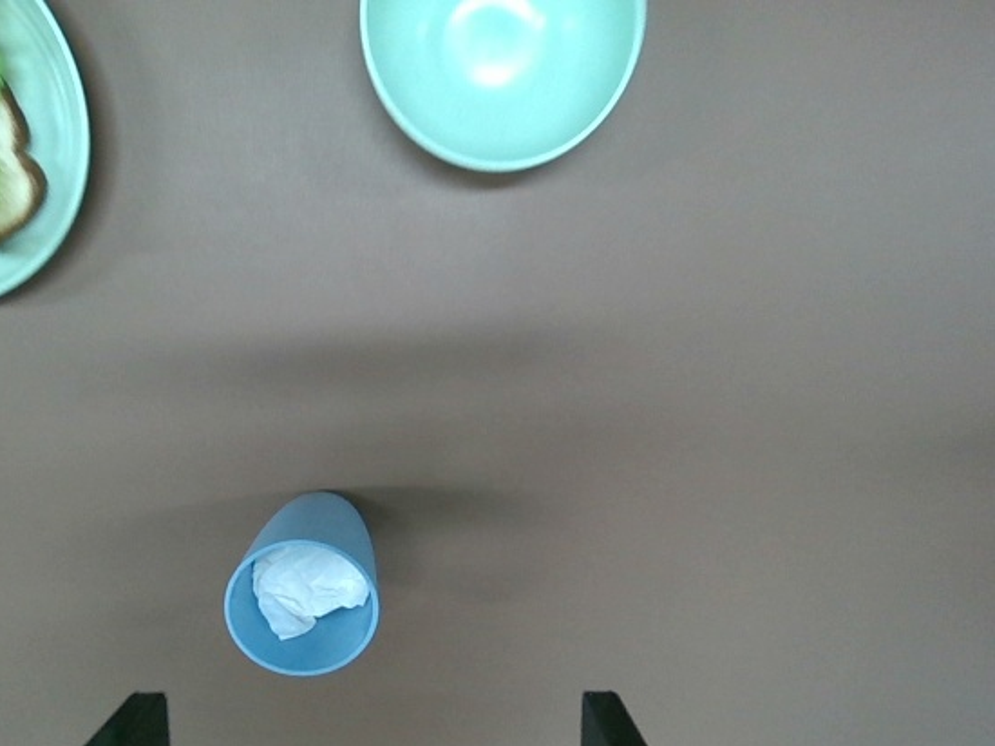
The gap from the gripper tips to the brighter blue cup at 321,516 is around 24 cm.
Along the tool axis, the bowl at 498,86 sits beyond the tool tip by 23 cm.
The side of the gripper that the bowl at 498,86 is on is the right.
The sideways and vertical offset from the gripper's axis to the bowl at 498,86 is 5 cm to the right and 23 cm up.
